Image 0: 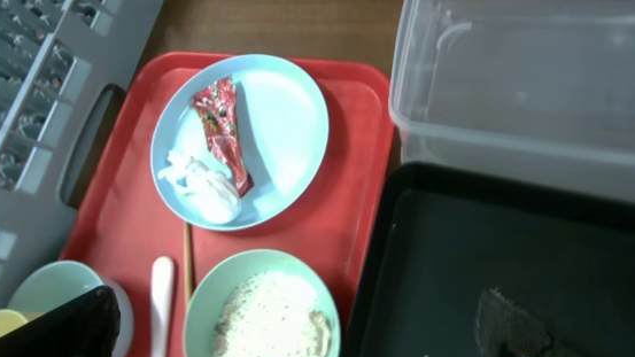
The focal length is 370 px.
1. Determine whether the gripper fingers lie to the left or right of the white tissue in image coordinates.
right
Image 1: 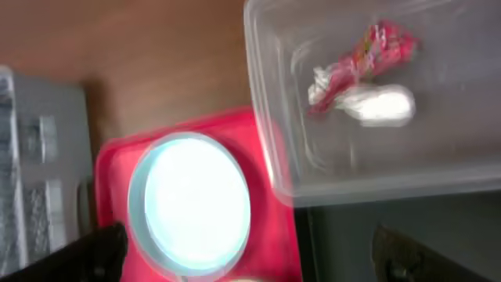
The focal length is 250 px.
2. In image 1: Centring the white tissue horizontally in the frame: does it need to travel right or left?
left
